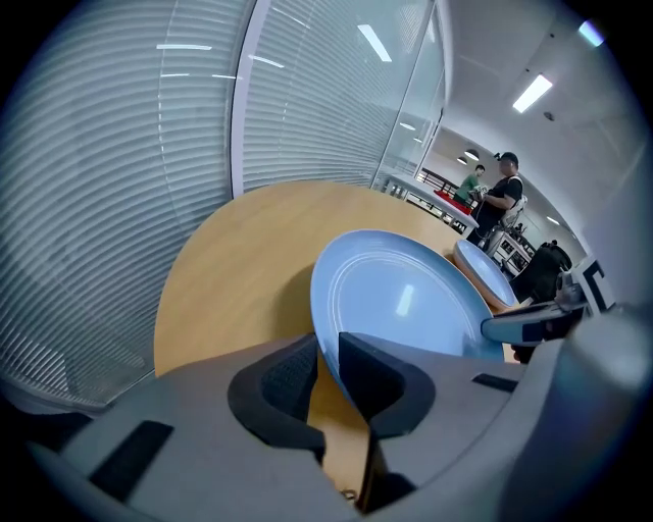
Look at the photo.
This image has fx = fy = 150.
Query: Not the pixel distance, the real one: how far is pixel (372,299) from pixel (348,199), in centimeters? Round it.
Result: 45cm
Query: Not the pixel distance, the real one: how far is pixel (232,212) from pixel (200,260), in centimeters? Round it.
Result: 15cm
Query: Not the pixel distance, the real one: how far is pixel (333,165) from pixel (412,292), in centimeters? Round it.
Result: 72cm
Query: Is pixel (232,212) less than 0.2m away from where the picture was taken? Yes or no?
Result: no
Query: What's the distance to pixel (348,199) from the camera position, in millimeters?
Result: 519mm
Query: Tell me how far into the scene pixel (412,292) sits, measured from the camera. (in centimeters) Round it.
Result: 17cm
